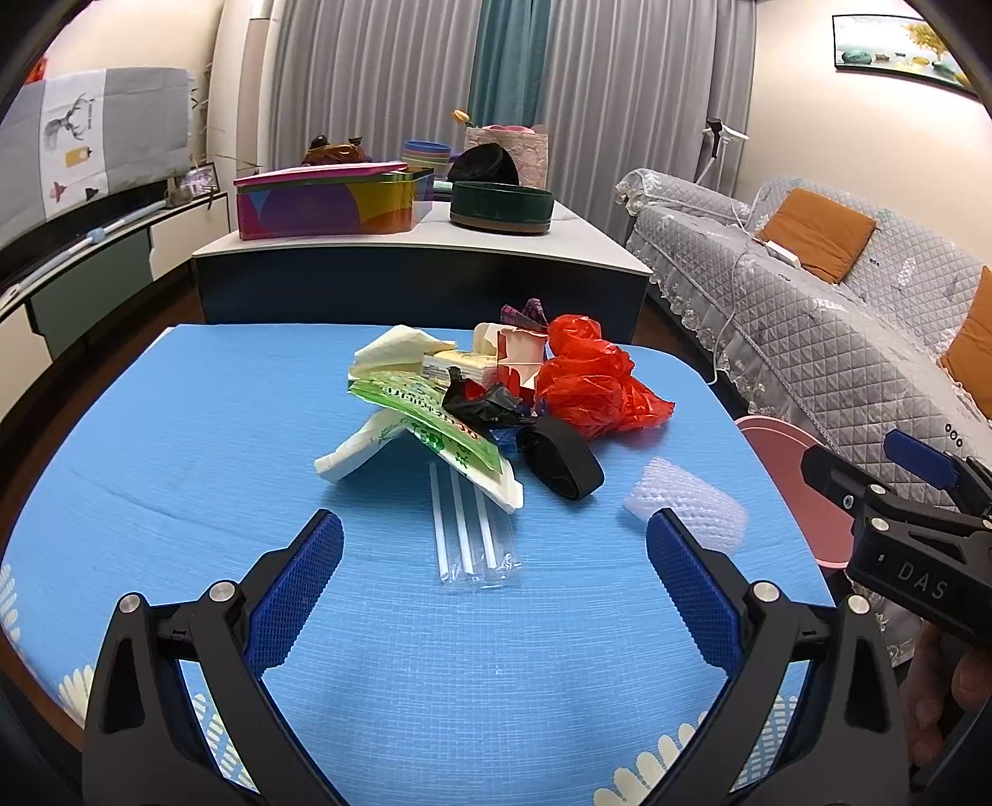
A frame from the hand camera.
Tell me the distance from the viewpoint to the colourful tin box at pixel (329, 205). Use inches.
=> Around 14.8 inches
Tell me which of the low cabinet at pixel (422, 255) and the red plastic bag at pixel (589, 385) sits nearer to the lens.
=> The red plastic bag
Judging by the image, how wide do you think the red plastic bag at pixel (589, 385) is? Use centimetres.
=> Around 6.8 centimetres
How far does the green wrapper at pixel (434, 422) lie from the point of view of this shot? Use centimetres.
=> Around 20.6 centimetres
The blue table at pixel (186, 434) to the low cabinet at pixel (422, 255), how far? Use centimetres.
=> Around 30.0 centimetres
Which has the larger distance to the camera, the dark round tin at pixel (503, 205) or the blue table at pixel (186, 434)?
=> The dark round tin
